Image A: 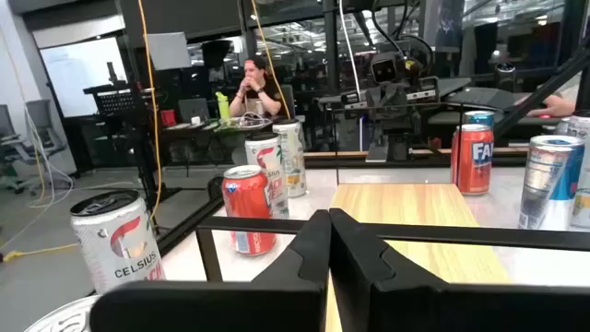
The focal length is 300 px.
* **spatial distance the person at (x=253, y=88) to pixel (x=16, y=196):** 3.65 metres
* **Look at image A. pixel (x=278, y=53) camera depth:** 3.44 metres
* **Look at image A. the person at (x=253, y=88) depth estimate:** 2.71 metres
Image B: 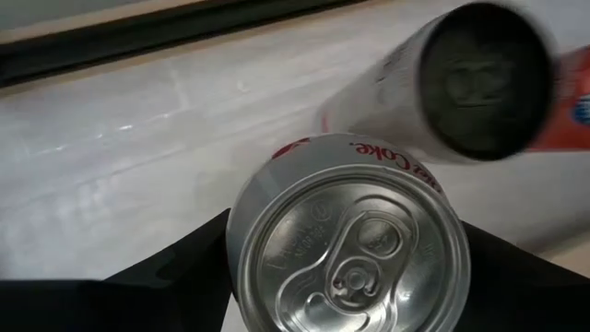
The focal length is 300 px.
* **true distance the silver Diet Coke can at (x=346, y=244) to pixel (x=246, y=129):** 0.19 metres
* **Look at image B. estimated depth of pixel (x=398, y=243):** 0.07 metres
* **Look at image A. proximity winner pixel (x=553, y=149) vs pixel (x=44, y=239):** pixel (x=553, y=149)
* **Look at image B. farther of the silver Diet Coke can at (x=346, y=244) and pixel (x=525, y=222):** pixel (x=525, y=222)
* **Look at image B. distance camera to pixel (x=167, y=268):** 0.06 metres
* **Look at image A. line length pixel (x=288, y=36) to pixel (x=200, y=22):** 1.04 metres
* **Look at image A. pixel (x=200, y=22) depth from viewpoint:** 3.45 metres
